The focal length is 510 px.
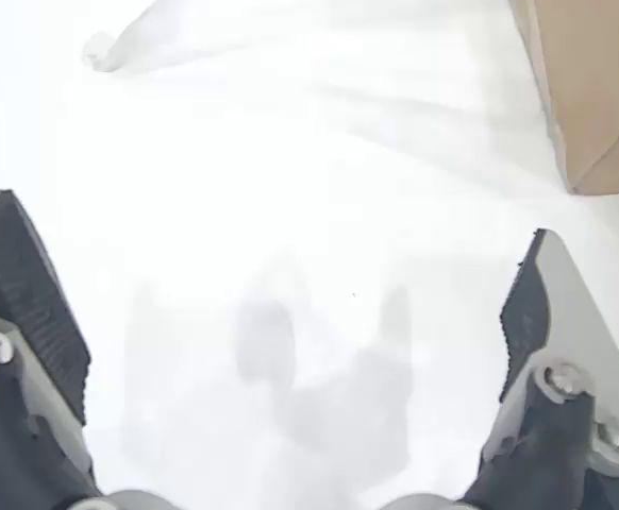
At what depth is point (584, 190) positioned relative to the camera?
231mm

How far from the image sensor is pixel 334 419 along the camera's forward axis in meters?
0.219

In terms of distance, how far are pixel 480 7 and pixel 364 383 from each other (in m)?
0.207

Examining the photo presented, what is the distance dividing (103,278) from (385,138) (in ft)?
0.511

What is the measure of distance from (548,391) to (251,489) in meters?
0.159

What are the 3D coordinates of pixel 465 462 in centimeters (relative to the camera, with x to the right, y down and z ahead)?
(6.1, 8.1, 21.1)

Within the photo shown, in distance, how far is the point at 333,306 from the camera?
23.2cm

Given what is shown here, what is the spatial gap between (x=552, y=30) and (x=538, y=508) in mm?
219

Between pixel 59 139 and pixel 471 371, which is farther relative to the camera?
pixel 59 139

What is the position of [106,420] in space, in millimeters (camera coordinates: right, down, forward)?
(-90, 74, 224)

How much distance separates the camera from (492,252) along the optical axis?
0.233 meters

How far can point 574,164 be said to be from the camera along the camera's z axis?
0.224 m

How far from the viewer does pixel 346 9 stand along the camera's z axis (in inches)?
10.94

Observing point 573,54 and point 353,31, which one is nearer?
point 573,54

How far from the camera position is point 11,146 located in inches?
10.62

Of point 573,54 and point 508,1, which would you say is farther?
point 508,1

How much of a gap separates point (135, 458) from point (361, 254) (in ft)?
0.437

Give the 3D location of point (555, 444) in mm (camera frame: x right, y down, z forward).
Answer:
(36, 28, 79)

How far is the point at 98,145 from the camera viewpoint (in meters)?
0.266

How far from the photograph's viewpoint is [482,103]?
0.254 meters

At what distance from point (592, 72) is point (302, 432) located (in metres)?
0.185
